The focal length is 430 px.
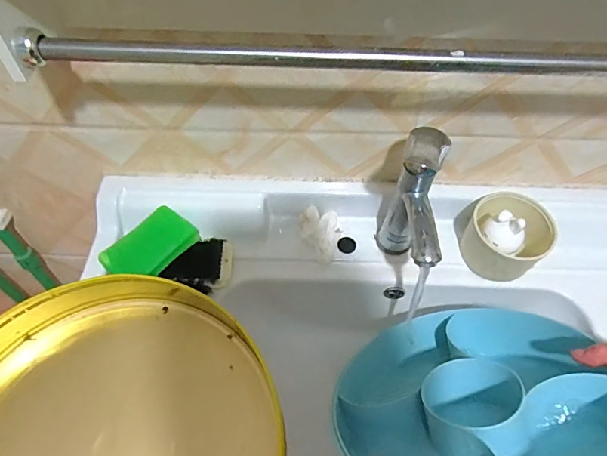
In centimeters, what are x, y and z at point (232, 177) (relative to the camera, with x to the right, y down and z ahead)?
(-9.6, -6.8, 58.4)

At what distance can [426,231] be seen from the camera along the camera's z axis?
45.8 cm

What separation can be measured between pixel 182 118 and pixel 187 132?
22 mm

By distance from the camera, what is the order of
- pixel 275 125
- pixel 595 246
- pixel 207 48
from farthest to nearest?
pixel 595 246
pixel 275 125
pixel 207 48

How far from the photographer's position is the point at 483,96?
473 millimetres

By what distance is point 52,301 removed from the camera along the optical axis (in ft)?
1.532

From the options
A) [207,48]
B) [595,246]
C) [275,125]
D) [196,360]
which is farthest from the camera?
[595,246]

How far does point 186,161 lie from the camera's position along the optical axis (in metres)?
0.572

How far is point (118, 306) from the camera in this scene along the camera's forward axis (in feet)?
1.652

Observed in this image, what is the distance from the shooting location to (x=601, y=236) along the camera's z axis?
1.899 ft

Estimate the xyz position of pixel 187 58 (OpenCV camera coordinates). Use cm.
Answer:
(-9.5, -13.9, 35.5)

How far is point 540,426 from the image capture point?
40.5 centimetres

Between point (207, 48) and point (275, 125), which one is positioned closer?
point (207, 48)

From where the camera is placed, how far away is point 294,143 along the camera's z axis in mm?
543

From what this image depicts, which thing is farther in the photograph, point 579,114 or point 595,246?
point 595,246

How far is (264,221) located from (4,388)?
1.106 feet

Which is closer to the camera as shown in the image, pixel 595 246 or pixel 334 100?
pixel 334 100

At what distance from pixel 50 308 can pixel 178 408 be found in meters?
0.181

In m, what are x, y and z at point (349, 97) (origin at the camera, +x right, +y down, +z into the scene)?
(0.052, -0.145, 0.482)

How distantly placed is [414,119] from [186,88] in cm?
25.9

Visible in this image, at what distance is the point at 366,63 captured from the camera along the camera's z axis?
1.160ft

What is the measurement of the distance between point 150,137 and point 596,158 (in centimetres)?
55.8

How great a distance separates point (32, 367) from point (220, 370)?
0.201 m
